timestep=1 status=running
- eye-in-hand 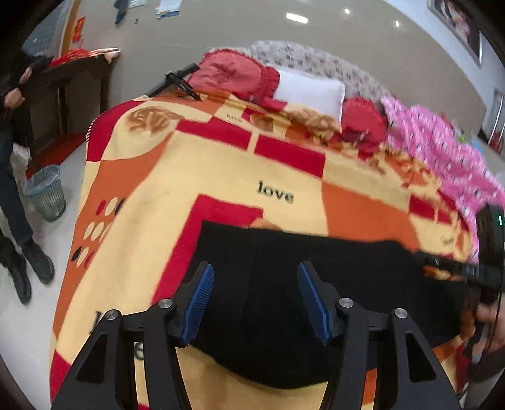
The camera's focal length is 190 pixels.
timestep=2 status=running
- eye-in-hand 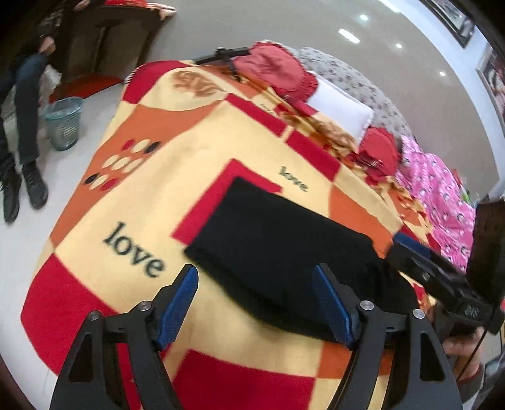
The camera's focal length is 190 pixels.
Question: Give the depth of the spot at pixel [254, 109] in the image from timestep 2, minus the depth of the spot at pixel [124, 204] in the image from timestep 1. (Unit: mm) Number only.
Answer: 129

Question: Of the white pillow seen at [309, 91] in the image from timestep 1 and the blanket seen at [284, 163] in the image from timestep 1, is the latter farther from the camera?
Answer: no

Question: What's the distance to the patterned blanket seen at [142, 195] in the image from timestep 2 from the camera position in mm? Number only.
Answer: 176

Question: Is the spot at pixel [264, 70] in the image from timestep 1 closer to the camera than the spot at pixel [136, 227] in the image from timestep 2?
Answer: no

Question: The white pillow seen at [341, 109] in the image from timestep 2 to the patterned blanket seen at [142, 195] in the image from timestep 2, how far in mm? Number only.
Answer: 932

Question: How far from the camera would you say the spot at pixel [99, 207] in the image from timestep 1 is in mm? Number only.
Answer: 303

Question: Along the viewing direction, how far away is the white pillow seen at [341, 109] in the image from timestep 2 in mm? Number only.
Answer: 771

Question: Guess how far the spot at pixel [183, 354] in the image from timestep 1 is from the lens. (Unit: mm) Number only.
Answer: 125

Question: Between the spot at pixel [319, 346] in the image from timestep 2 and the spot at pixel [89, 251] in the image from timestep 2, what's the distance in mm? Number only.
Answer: 243

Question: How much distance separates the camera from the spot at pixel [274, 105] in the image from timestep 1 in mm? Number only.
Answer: 696

